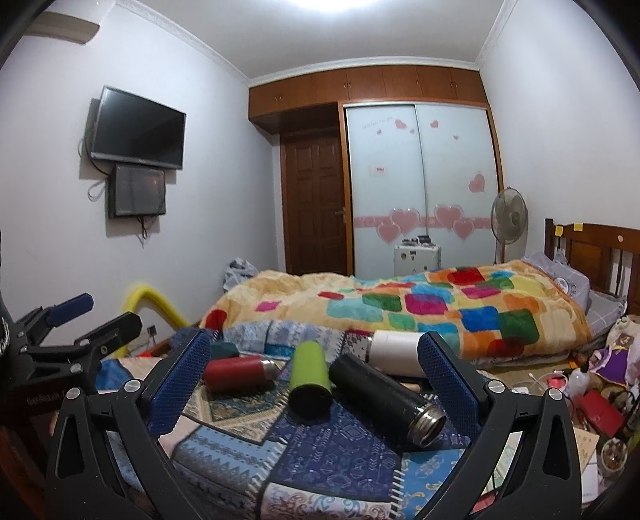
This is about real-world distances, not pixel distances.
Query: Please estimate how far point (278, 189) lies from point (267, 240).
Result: About 0.7 m
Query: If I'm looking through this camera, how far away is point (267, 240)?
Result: About 2.9 m
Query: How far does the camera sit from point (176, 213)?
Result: About 1.5 m
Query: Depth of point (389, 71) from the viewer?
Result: About 1.8 m
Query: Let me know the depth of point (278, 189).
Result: About 3.0 m
